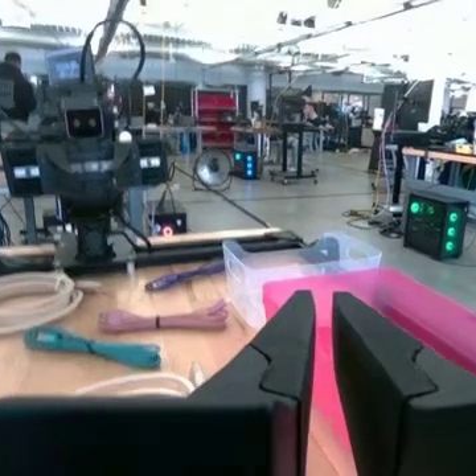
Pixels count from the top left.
The fingertips would draw even with the pink bin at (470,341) after a forward move of 268mm.
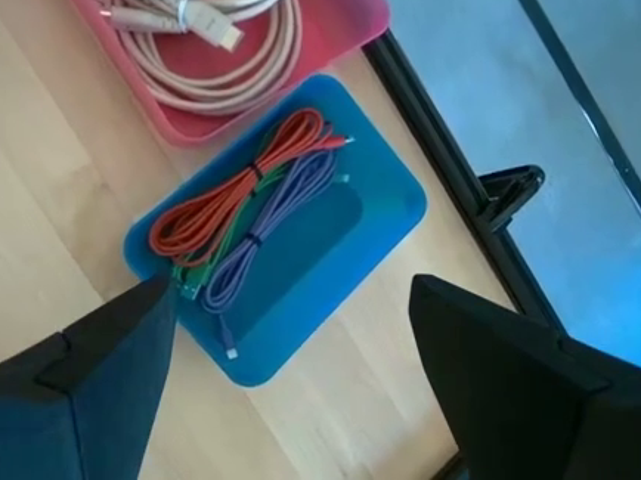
The fingertips would draw even with the pink bin at (346,14) after a forward move of 317mm.
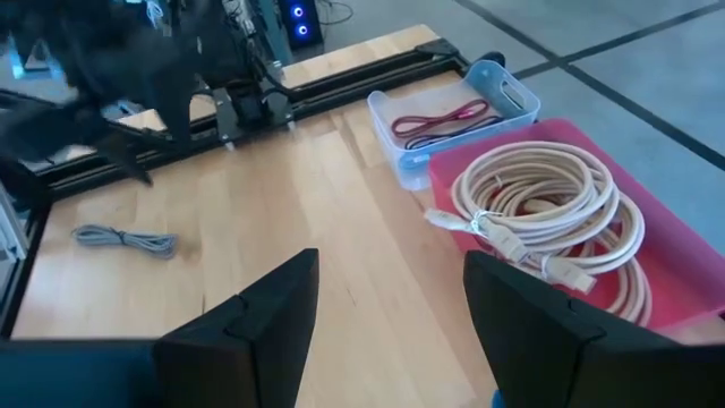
The fingertips would draw even with the pink bin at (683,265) after a forward move of 205mm.
